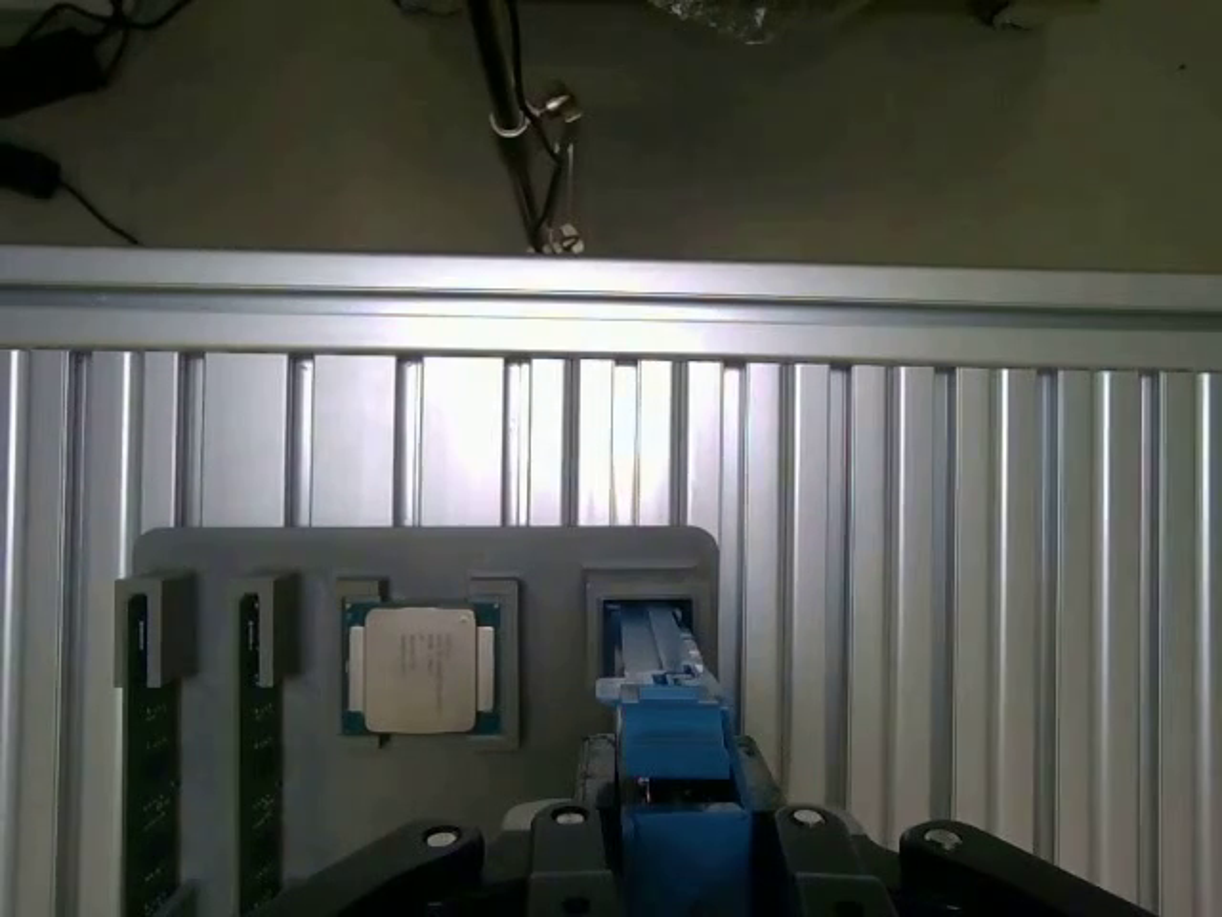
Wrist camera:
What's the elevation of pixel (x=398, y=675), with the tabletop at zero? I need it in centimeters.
about 2.2 cm
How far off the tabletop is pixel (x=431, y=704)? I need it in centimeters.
about 2.1 cm
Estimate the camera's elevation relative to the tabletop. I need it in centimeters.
about 27.5 cm
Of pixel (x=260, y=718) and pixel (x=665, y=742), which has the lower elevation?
pixel (x=260, y=718)
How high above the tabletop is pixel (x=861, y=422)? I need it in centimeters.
about 0.0 cm
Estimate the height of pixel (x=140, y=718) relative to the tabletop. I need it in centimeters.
about 2.8 cm
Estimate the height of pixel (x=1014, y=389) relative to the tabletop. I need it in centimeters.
about 0.0 cm
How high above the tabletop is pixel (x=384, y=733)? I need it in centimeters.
about 1.9 cm
